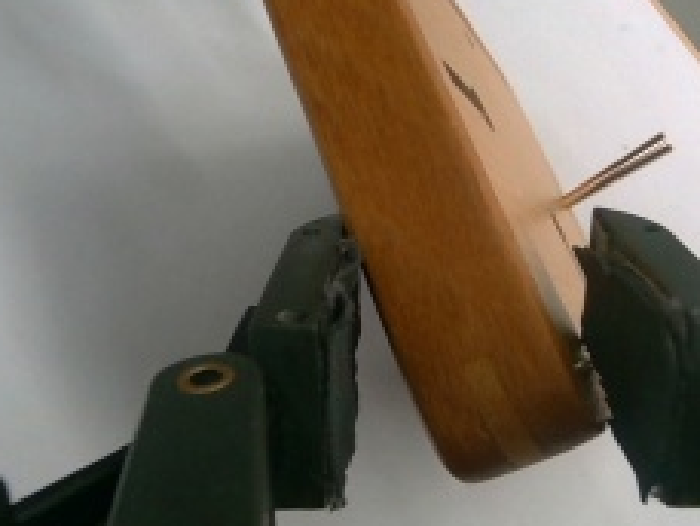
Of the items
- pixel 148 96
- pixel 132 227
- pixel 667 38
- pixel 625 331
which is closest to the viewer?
pixel 625 331

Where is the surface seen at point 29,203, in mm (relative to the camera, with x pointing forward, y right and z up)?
(182, -83, 16)

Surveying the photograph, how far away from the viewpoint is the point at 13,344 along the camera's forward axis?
16.7cm

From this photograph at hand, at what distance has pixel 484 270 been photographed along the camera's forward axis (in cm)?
8.6

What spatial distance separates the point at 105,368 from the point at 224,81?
10.5 cm

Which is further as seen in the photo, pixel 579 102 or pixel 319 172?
pixel 579 102

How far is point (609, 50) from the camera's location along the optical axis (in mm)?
348

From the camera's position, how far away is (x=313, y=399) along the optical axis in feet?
0.24

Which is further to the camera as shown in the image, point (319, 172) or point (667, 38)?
point (667, 38)

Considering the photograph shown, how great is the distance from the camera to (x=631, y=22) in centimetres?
37.6

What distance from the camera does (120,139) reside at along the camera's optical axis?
201 millimetres

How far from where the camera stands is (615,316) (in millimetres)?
85

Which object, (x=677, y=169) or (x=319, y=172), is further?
(x=677, y=169)

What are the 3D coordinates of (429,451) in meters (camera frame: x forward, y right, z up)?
(0.198, 0.024, -0.055)

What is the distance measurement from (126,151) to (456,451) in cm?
15.0

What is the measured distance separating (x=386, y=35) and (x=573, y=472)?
0.566 ft

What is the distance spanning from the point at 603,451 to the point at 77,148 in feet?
0.63

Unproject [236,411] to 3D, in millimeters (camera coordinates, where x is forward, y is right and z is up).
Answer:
(66, -11, -14)

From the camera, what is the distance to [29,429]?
16.0cm

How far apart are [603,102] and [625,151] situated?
0.098 ft

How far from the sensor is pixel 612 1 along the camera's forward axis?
378 mm

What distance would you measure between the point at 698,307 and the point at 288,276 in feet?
0.16

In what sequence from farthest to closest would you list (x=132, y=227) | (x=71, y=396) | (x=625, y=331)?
(x=132, y=227), (x=71, y=396), (x=625, y=331)
